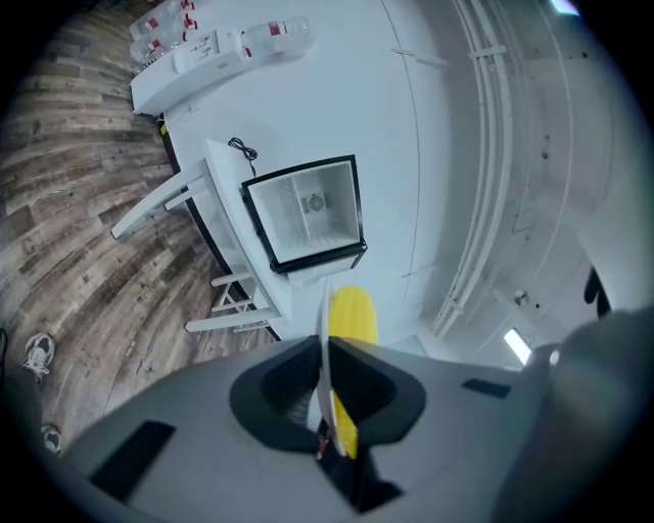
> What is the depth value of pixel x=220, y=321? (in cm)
It's about 77.9cm away.
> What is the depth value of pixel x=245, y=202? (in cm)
It's about 57.6cm away.
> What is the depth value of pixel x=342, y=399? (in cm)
It's about 8.7cm away.
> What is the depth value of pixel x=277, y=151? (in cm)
It's about 97.0cm away.
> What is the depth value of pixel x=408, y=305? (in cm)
It's about 239.4cm away.
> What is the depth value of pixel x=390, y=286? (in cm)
It's about 200.6cm away.
